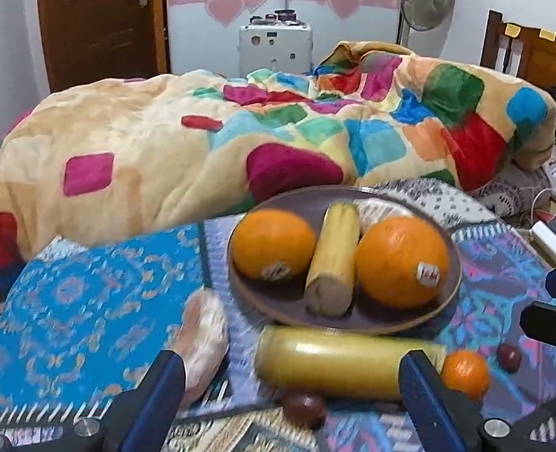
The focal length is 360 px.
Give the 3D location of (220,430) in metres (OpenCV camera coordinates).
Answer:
(-0.035, 0.118, 0.182)

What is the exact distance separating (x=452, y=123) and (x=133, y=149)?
0.646m

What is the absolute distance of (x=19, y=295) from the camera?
0.278 metres

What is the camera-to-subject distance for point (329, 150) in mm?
596

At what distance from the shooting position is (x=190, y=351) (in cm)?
20.9

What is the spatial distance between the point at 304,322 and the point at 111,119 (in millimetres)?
632

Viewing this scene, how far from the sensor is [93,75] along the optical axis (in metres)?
2.219

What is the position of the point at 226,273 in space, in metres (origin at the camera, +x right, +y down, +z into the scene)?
(-0.043, 0.040, 0.297)

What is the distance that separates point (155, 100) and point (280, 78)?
1.345ft

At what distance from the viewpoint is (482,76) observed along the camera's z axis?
0.641 metres

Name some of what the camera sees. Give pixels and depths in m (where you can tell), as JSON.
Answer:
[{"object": "blanket", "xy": [187, 160], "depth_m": 0.556}, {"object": "banana", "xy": [343, 361], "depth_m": 0.188}, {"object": "plate", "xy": [451, 284]}]

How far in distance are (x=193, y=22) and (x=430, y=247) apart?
6.639ft

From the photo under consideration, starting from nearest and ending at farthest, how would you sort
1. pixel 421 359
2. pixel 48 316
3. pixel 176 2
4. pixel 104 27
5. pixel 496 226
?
pixel 421 359
pixel 48 316
pixel 496 226
pixel 176 2
pixel 104 27

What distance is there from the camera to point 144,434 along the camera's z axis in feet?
0.232

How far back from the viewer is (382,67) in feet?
2.924

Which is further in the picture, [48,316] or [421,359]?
[48,316]

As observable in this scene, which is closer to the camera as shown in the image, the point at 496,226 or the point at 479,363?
the point at 479,363

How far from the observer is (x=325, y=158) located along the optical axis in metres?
0.552
